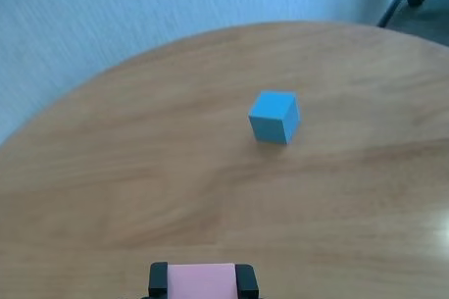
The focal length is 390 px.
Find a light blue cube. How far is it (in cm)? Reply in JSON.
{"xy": [274, 114], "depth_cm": 30.8}
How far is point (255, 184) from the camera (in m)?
0.31
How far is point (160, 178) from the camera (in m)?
0.35
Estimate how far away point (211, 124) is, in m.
0.38
